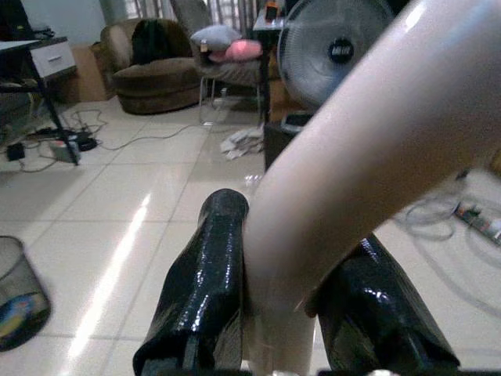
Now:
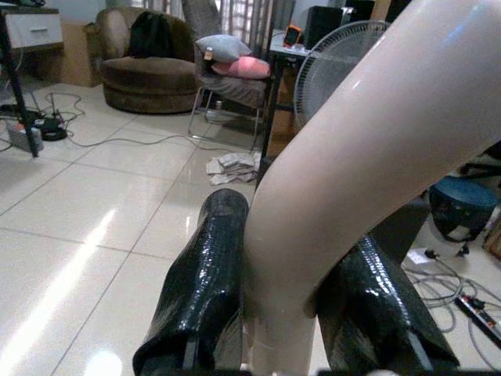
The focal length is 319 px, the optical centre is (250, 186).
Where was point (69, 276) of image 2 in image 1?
[125, 246]
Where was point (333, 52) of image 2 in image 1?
[306, 17]
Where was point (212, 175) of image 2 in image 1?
[227, 152]
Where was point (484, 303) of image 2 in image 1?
[481, 209]
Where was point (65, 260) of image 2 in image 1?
[119, 236]
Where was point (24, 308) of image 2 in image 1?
[98, 272]
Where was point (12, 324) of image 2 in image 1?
[93, 283]
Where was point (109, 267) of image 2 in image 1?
[155, 236]
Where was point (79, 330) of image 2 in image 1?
[142, 281]
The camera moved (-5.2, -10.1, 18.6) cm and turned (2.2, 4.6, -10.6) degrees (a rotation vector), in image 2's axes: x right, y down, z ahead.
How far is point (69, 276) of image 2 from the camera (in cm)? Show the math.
In image 1: (125, 246)
Lens distortion: small
With the camera's turn undone = (125, 246) rotated by (-2.2, -4.6, 10.6) degrees = (83, 234)
Parallax in y = 234 − 276 = -42 px
Pixels from centre = 234 − 186 = 48 px
Depth = (focal length × move down − pixels from centre × move ahead) ÷ parallax = (319 × (-10.1) − 48 × 18.6) ÷ (-42) = (-3221.9 − 892.8) ÷ (-42) = -4114.7 ÷ (-42) = 98.0 cm
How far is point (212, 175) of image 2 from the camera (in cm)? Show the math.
In image 1: (227, 152)
Lens distortion: small
With the camera's turn undone = (227, 152) rotated by (-2.2, -4.6, 10.6) degrees = (207, 158)
Parallax in y = 158 − 175 = -17 px
Pixels from centre = 158 − 186 = -28 px
Depth = (focal length × move down − pixels from centre × move ahead) ÷ parallax = (319 × (-10.1) − (-28) × 18.6) ÷ (-17) = (-3221.9 − (-520.8)) ÷ (-17) = -2701.1 ÷ (-17) = 158.9 cm
